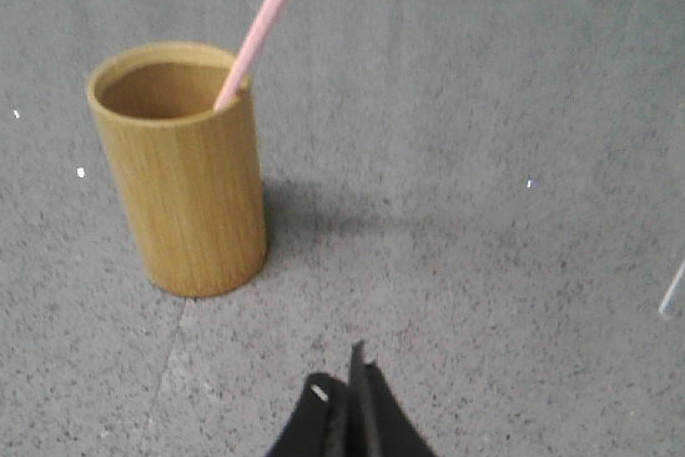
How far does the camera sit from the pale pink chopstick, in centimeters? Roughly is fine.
~30 centimetres
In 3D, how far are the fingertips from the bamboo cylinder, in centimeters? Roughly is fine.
~22 centimetres
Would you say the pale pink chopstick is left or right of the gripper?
left
